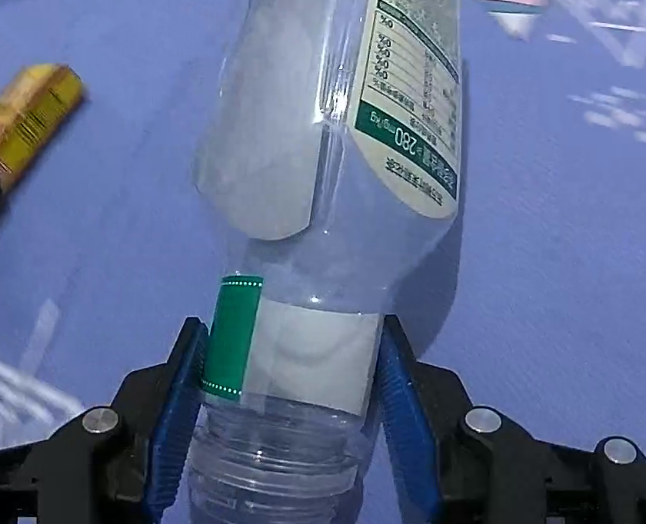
> what's the gap in depth from the spot at pixel (x=479, y=426) to the spot at pixel (x=190, y=161)
118 mm
> Is the empty bottle at (x=337, y=127) in front of the spot at pixel (x=62, y=415), as seen from the camera? True or false?
true
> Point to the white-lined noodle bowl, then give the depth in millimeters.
The camera can't see the white-lined noodle bowl from here.
